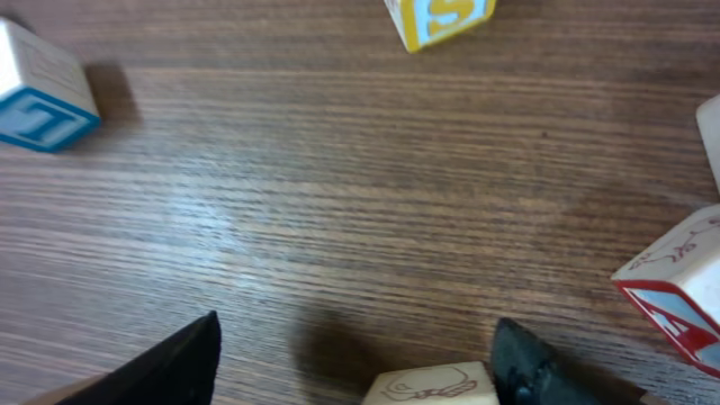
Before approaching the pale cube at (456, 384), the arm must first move 2.4 centimeters to the right and 0.5 centimeters down.
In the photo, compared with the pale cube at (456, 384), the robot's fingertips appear higher.
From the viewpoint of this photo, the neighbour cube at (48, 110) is 13.5 centimeters away.
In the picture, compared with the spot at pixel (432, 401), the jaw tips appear higher.
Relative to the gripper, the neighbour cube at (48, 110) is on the left.
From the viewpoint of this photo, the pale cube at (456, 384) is 8.7 centimeters away.
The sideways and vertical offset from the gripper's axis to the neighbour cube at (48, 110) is 11.5 centimeters to the left and 4.6 centimeters up.
